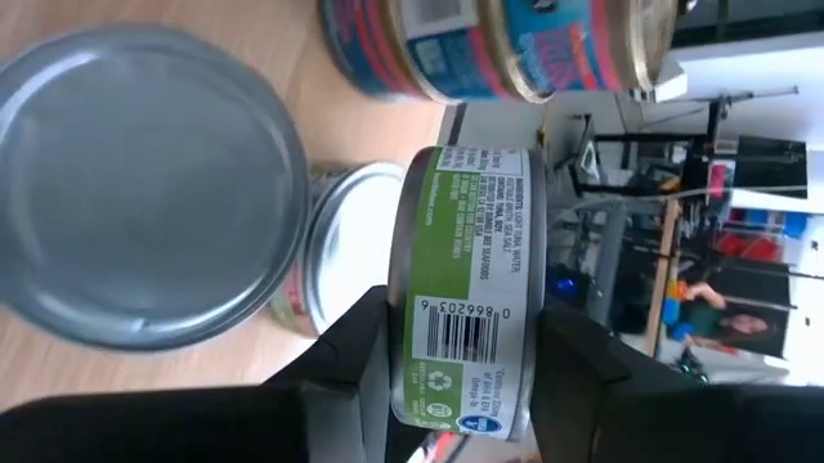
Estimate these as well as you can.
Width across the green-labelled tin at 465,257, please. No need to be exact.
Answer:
3 centimeters
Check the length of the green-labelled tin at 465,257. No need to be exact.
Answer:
7 centimeters
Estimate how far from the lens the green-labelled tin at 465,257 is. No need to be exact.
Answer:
9 centimeters
